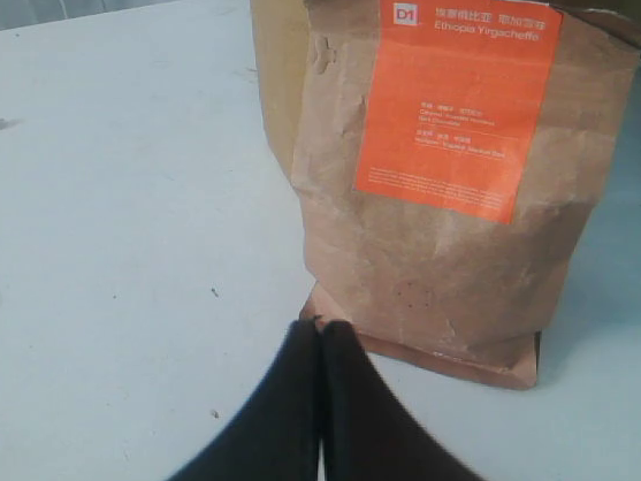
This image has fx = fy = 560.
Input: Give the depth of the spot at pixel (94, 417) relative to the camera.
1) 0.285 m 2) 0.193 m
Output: 1
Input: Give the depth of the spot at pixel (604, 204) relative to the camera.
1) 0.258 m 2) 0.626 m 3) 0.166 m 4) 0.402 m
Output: 4
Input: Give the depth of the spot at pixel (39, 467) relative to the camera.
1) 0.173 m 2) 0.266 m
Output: 2
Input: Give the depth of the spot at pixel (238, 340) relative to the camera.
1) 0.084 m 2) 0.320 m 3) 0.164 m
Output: 2
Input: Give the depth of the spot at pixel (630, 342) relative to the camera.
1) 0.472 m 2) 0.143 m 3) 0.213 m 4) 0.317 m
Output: 4
